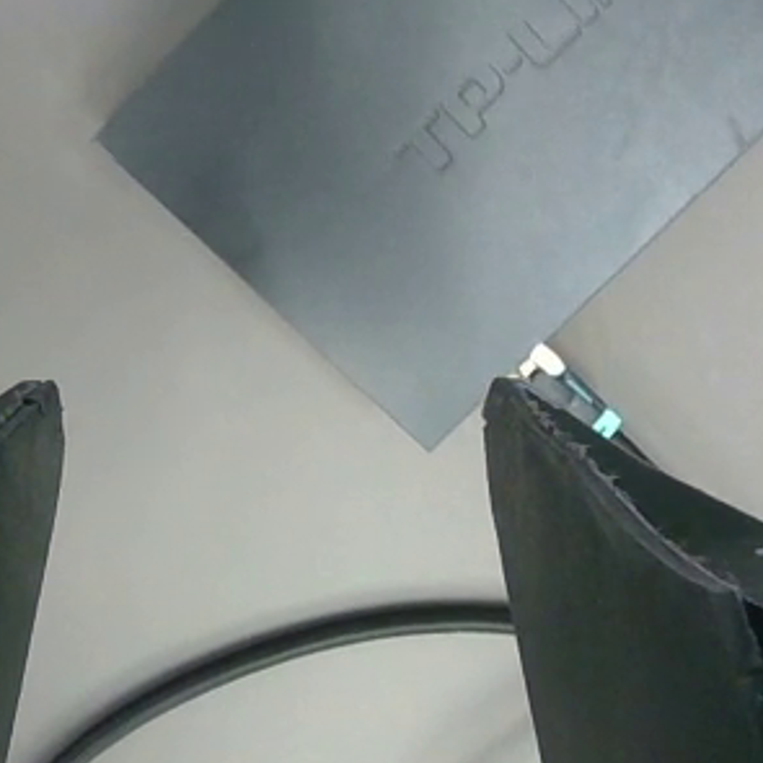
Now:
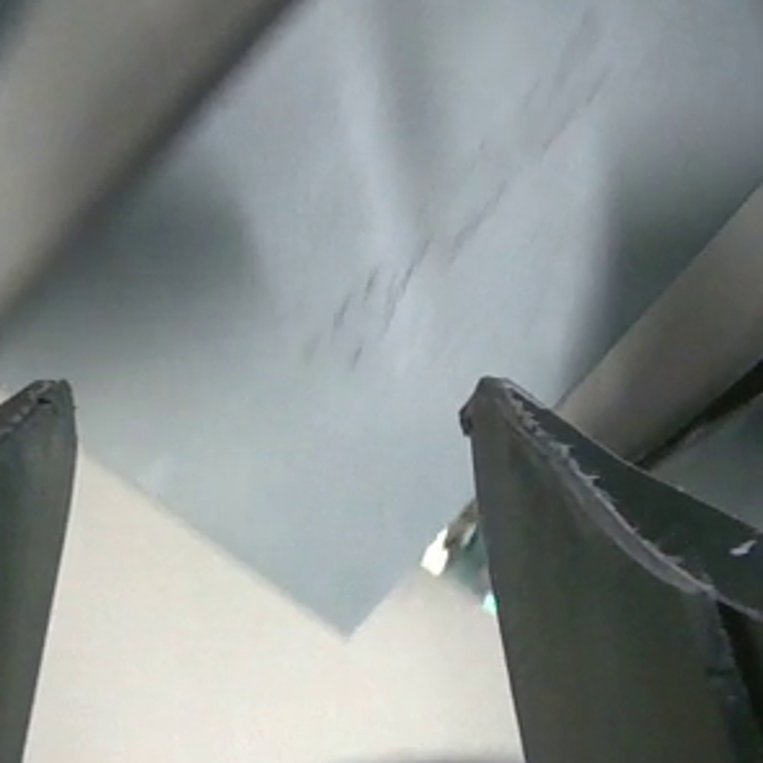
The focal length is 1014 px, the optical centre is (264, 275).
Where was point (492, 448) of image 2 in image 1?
on the gripper
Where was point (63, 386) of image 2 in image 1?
on the gripper
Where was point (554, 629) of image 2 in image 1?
on the gripper
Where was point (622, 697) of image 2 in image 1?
on the gripper
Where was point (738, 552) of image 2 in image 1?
on the gripper
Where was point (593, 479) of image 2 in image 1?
on the gripper
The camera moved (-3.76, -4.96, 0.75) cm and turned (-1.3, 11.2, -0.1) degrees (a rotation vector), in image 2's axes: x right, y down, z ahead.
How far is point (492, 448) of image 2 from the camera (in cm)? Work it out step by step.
Match in image 1: it moves with the camera, so can't triangulate
Depth ≈ 13.5 cm
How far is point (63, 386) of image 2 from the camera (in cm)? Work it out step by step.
Match in image 1: it moves with the camera, so can't triangulate
Depth ≈ 14.3 cm
